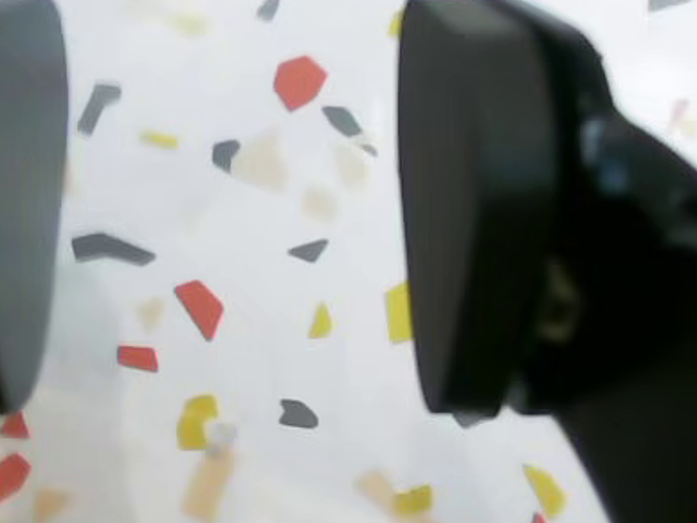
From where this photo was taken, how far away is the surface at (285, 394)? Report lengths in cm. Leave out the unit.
23.4
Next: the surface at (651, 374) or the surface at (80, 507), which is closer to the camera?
surface at (651, 374)
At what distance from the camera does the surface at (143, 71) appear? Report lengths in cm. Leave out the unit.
23.6
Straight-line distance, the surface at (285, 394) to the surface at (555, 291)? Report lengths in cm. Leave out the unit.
14.7
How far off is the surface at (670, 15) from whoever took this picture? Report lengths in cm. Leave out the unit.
25.1
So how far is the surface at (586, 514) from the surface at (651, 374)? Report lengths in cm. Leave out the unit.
16.3
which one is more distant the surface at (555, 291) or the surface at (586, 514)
surface at (586, 514)
